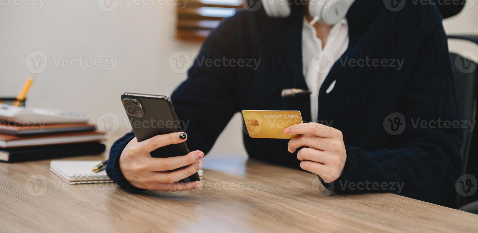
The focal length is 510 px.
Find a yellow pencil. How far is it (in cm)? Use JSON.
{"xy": [23, 91], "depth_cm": 108.8}
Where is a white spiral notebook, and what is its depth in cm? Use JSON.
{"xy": [78, 172], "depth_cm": 78.9}
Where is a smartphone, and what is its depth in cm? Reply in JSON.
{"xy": [155, 123], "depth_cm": 70.4}
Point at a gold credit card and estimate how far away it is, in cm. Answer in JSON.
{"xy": [270, 123], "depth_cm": 69.6}
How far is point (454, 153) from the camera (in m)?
0.83
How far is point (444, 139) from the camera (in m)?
0.82
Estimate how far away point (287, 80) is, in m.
0.98
